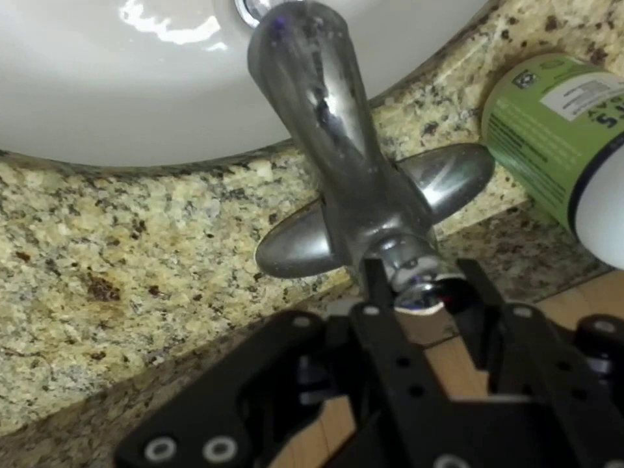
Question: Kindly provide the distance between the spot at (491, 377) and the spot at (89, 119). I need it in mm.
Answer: The spot at (491, 377) and the spot at (89, 119) sit about 250mm from each other.

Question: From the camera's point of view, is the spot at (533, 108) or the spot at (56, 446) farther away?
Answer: Checking the spot at (56, 446) against the spot at (533, 108), the farther from the camera turns out to be the spot at (56, 446).

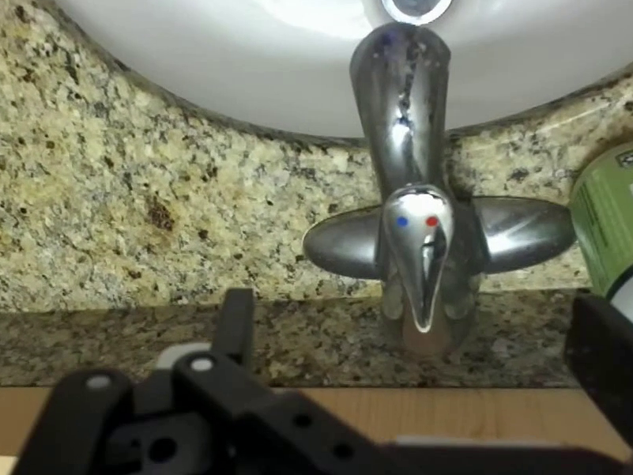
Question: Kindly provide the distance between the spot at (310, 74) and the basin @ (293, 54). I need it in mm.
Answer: The spot at (310, 74) and the basin @ (293, 54) sit about 15mm from each other.

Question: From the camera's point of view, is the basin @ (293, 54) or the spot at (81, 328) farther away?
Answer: Checking the spot at (81, 328) against the basin @ (293, 54), the farther from the camera turns out to be the spot at (81, 328).

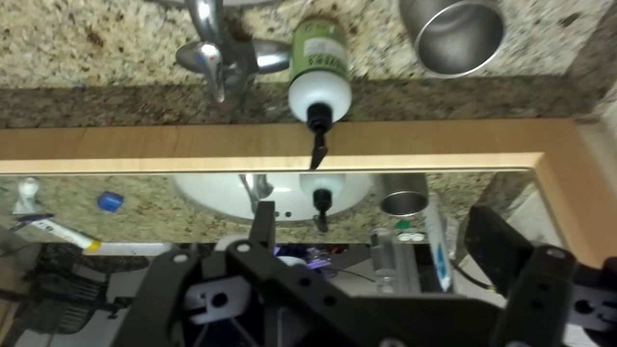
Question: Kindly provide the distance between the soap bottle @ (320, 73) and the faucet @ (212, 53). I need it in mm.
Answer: The soap bottle @ (320, 73) and the faucet @ (212, 53) sit about 106mm from each other.

